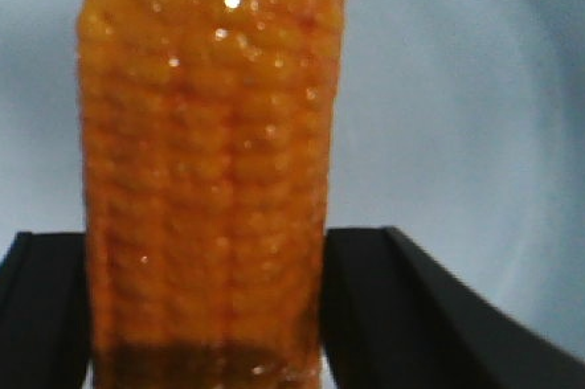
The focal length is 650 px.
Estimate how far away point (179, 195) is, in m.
0.10
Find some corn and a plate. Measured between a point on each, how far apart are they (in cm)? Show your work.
Corn: at (211, 16), depth ≈ 9.1 cm
Plate: at (479, 142), depth ≈ 15.9 cm
Offset across the image ≈ 7.0 cm
Depth offset = 15.9 − 9.1 = 6.8 cm
Total distance = √(offset across the image² + depth offset²) = √(7.0² + 6.8²) = 9.8 cm
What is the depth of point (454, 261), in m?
0.16
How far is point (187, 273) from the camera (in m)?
0.10
